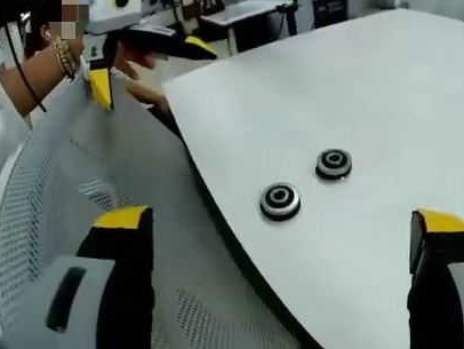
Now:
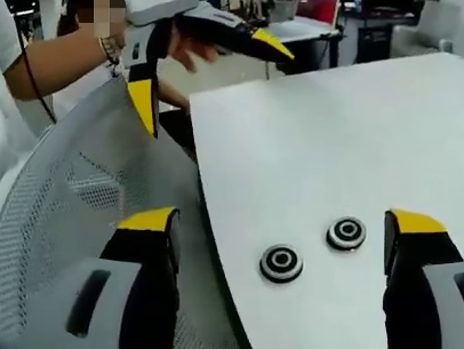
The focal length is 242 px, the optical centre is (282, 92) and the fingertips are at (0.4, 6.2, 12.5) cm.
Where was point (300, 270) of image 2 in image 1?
[299, 202]
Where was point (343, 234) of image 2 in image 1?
[330, 163]
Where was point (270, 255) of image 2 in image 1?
[268, 194]
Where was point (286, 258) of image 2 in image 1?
[283, 193]
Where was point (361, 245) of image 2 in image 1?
[350, 173]
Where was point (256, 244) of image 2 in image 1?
[252, 189]
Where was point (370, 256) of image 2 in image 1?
[361, 181]
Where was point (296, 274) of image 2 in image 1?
[296, 207]
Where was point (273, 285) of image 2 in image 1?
[276, 223]
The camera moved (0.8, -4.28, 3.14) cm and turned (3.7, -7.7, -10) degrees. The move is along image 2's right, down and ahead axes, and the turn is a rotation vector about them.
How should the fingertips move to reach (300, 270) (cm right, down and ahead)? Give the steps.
Match in image 1: (299, 202)
Lens distortion: too large to triangulate
Depth by eye ≈ 19.5 cm
Right of the camera ≈ 1.8 cm
Down from the camera ≈ 17.8 cm
From the fingertips = (right, down, depth) - fingertips = (1.8, 17.8, 19.5) - (0.4, 6.2, 12.5) = (1.4, 11.6, 7.0) cm
Between the fingers? no
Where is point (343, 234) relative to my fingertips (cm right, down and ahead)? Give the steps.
Match in image 1: (330, 163)
Lens distortion: too large to triangulate
Depth by eye ≈ 22.5 cm
Right of the camera ≈ 6.6 cm
Down from the camera ≈ 15.3 cm
From the fingertips = (right, down, depth) - fingertips = (6.6, 15.3, 22.5) - (0.4, 6.2, 12.5) = (6.2, 9.1, 10.0) cm
Between the fingers? no
